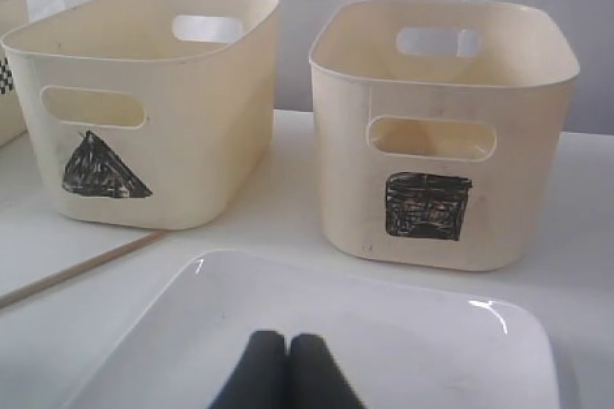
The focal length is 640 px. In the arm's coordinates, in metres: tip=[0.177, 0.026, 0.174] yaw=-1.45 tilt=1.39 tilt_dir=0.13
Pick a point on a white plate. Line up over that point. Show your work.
White plate: pixel (451, 370)
Where the gripper would land: below the image
Offset right in the image ≈ 0.087 m
Offset up in the image ≈ 0.180 m
Image right, in the arm's axes = (cos(yaw), sin(yaw)) = (cos(-1.45), sin(-1.45)) = (0.121, -0.993)
Image up, in the arm's axes = (-sin(yaw), cos(yaw)) = (0.993, 0.121)
Move = offset right × image right + offset up × image up = 0.087 × (0.121, -0.993) + 0.180 × (0.993, 0.121) = (0.189, -0.065) m
Target = tip + move = (0.177, 0.026) + (0.189, -0.065) = (0.366, -0.039) m
Length of the move = √(0.189² + (-0.065)²) = 0.200 m
Lined up to begin with (within 0.02 m)? 0.200 ≥ 0.02, so no
